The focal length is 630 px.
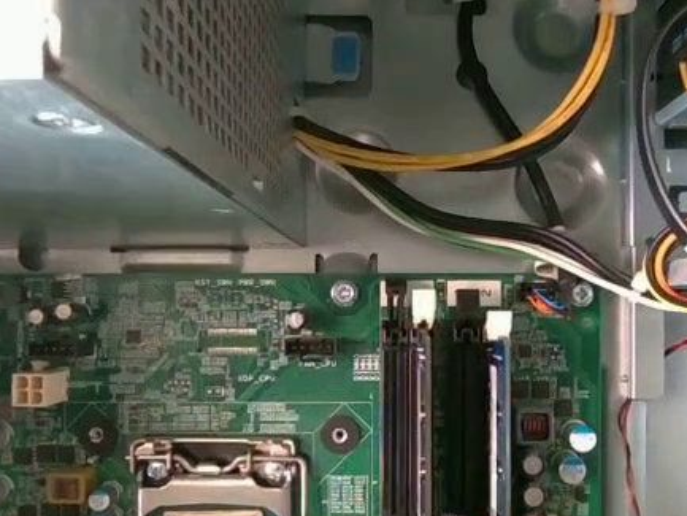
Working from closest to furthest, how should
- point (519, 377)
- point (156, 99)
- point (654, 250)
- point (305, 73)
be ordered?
point (156, 99)
point (654, 250)
point (519, 377)
point (305, 73)

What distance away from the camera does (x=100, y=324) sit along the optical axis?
19.8 cm

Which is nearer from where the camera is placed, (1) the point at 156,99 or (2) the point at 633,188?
(1) the point at 156,99

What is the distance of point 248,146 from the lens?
0.127 meters

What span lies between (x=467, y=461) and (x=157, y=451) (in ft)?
0.305

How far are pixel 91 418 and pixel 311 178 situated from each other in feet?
0.330

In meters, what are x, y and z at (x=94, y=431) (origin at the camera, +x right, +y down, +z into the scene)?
(-0.076, 0.053, 0.194)

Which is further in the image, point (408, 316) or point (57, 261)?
point (57, 261)

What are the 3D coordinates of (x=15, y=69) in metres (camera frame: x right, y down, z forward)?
(-0.027, -0.015, 0.055)

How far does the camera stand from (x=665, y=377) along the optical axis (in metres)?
0.196

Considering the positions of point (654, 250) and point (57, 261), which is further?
point (57, 261)

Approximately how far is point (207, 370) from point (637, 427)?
0.138m

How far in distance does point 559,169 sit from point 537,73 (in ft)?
0.103

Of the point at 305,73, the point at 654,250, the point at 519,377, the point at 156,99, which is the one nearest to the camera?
the point at 156,99

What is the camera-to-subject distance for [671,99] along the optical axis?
18.0 centimetres

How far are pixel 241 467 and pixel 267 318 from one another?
4.6cm

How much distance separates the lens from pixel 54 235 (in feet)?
0.599

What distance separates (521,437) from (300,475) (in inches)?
2.64

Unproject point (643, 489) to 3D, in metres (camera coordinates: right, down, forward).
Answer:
(0.097, 0.075, 0.190)

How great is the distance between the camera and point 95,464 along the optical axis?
0.633ft

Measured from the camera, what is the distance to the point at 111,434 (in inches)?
7.62

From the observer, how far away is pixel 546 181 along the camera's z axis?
199 mm

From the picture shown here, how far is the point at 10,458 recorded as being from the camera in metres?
0.196
